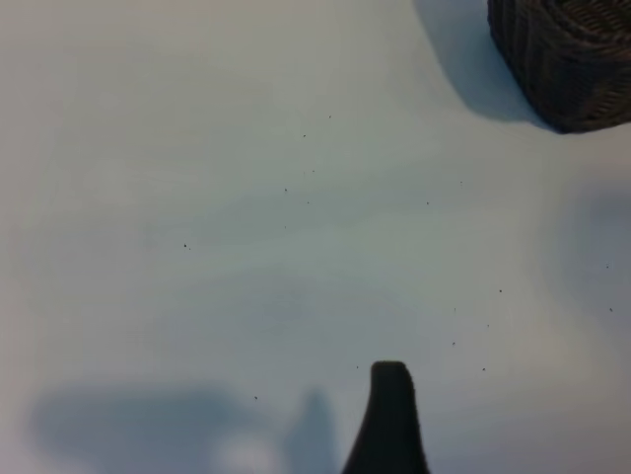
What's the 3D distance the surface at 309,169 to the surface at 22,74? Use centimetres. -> I'd say 26.2cm.
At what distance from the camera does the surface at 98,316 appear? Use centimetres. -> About 32.8cm.
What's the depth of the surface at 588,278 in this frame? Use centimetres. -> Depth: 34.4cm.
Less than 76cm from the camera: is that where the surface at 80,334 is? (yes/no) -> yes
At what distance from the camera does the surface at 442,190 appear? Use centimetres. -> About 37.8cm.
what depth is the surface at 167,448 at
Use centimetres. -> Roughly 29.0cm.
